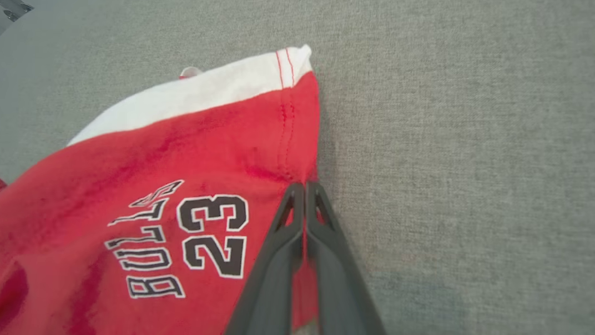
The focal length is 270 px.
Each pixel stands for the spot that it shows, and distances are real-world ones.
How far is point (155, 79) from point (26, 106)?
0.527 ft

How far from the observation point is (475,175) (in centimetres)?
12.5

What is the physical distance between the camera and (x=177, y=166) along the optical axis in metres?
0.141

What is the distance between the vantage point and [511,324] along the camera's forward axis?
0.105 meters

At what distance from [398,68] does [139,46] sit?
21.5 centimetres

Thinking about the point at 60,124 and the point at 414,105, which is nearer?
the point at 414,105

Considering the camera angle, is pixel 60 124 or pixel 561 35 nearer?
pixel 561 35

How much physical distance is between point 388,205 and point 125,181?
13.7 cm

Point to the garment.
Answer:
(134, 191)

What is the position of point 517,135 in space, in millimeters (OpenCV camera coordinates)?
(102, -15, 126)

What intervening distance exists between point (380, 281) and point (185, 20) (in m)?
0.246

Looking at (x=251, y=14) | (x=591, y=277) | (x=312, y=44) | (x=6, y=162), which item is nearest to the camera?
(x=591, y=277)

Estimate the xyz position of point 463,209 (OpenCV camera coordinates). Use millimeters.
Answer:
(74, 19, 122)

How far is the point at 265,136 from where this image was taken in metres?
0.131

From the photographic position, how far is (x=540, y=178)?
0.118m

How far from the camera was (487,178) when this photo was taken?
0.123 metres

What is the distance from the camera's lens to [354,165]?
141 millimetres

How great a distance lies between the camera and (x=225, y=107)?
14.1cm
